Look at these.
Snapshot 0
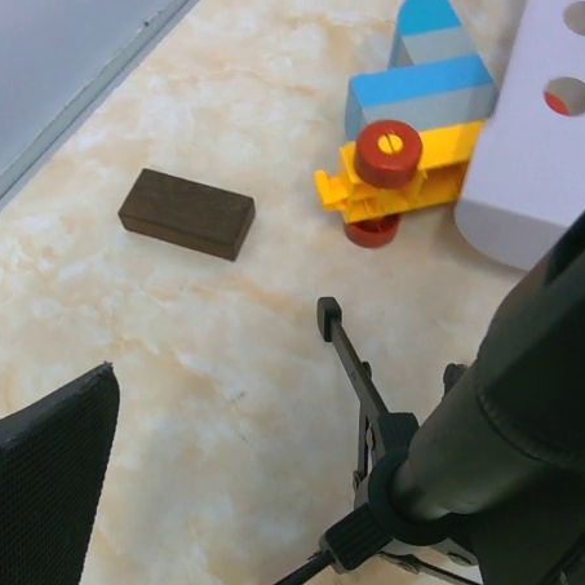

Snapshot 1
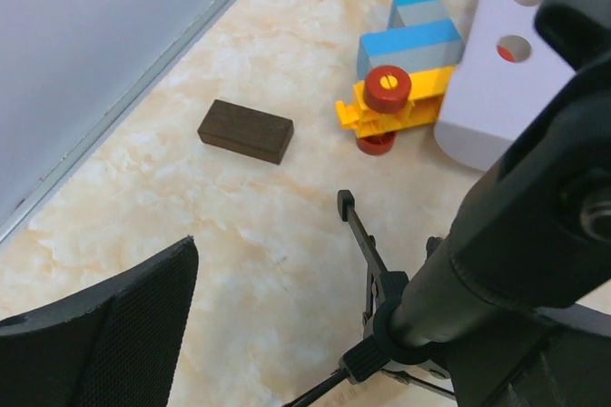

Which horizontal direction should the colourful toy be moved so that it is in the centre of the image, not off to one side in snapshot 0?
left

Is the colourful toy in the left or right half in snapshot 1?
right

